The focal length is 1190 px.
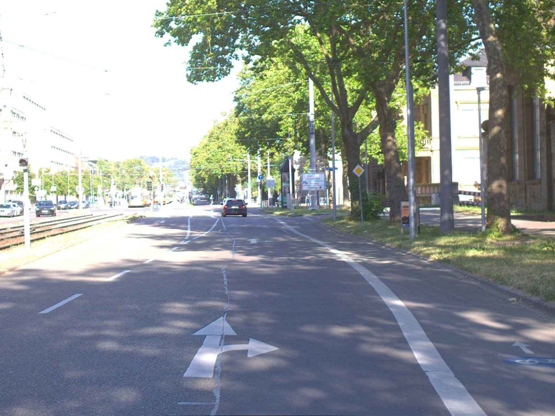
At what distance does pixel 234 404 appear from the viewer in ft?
30.3

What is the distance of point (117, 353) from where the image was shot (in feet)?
40.1

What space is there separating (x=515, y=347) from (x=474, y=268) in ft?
38.7

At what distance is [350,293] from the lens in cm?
1991

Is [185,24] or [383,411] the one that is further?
[185,24]

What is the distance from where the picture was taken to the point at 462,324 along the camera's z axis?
608 inches

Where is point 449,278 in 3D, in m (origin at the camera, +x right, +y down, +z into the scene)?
(3.41, 1.40, 23.70)

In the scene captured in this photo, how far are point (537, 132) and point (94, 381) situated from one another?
2149 inches

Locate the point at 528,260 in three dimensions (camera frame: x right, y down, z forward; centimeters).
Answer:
(529, 111, 2516)

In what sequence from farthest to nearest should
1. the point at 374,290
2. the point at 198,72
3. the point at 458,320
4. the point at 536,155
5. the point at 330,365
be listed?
the point at 536,155 → the point at 198,72 → the point at 374,290 → the point at 458,320 → the point at 330,365

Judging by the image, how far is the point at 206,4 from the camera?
44745 millimetres

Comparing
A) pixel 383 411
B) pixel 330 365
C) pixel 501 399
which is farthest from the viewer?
pixel 330 365

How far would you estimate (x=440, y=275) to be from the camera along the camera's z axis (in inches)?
974

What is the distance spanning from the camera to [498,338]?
46.0 ft

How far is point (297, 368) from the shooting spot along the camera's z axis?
37.5 ft

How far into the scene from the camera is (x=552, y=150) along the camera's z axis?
5935 cm

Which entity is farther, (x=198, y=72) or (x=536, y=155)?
(x=536, y=155)

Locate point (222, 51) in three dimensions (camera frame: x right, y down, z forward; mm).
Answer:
(-2331, -6640, 50556)

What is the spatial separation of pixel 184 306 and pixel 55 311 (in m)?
1.93

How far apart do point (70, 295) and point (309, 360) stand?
8309mm

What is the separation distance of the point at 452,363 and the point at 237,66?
39.1m

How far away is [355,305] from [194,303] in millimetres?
2400

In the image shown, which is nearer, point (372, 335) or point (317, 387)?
point (317, 387)
